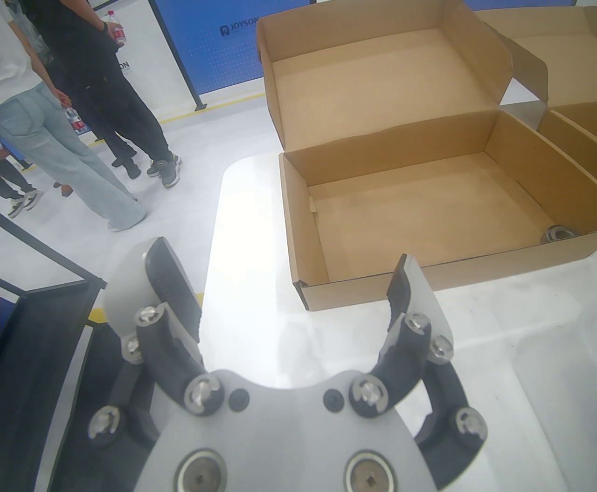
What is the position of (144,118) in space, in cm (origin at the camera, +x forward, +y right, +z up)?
(148.9, -100.4, 88.7)

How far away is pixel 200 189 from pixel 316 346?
1675 millimetres

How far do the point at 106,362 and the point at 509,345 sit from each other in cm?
137.6

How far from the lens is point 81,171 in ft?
3.962

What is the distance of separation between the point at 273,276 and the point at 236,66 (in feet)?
9.484

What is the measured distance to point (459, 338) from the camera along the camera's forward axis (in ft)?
0.663

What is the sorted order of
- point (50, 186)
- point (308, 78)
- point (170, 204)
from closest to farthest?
point (308, 78) → point (170, 204) → point (50, 186)

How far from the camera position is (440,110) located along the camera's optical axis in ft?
0.977

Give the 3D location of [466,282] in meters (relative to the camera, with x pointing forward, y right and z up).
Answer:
(0.222, 0.181, -0.037)

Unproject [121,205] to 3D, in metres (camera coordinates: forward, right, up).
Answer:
(1.428, -1.104, 0.266)

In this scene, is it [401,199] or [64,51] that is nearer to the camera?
[401,199]

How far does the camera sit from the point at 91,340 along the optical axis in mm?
1048

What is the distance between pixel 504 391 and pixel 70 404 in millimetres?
1447

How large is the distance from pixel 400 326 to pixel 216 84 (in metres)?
3.125

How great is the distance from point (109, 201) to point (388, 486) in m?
1.786

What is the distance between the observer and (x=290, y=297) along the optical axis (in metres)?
0.265

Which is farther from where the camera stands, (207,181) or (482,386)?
(207,181)

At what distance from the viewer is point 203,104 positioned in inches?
102.55

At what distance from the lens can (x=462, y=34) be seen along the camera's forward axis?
30.7 cm

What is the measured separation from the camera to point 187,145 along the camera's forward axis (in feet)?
7.055

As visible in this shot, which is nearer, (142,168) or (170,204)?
(170,204)

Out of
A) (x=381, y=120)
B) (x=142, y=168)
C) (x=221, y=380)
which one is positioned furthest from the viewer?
(x=142, y=168)

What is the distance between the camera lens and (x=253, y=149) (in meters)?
1.855
